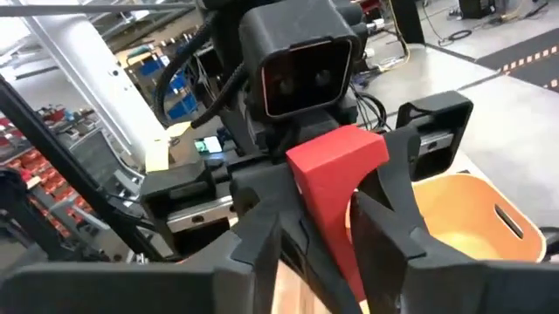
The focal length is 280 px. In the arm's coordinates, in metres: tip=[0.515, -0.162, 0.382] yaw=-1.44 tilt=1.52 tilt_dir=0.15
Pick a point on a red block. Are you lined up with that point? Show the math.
Red block: pixel (336, 188)
Spot straight below the gripper: (312, 211)
Gap right in the image: about 0.012 m
Gap up in the image: about 0.001 m
Image right, in the arm's axes = (cos(yaw), sin(yaw)) = (cos(-1.44), sin(-1.44)) = (0.130, -0.991)
Image up, in the arm's axes = (-sin(yaw), cos(yaw)) = (0.991, 0.130)
Move = gap right * image right + gap up * image up = 0.012 * (0.130, -0.991) + 0.001 * (0.991, 0.130) = (0.003, -0.012) m
Target = tip + move = (0.515, -0.162) + (0.003, -0.012) = (0.518, -0.174) m
Length of the move = sqrt(0.003^2 + (-0.012)^2) = 0.012 m
Lined up (within 0.02 m)? 0.012 < 0.02, so yes
